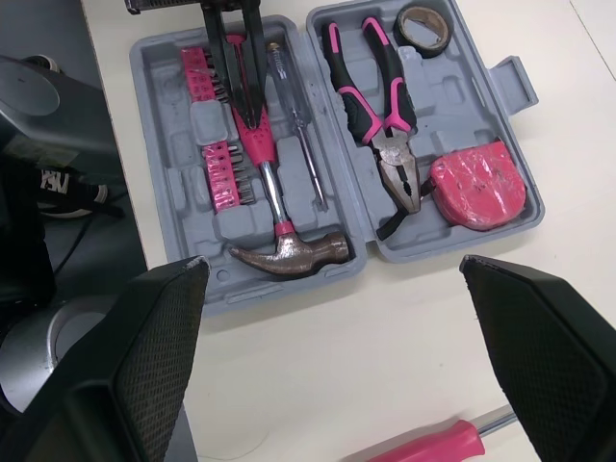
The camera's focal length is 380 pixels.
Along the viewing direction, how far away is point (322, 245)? About 235 millimeters
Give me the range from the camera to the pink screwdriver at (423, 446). About 217 millimeters
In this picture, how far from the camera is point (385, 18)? About 283 millimeters
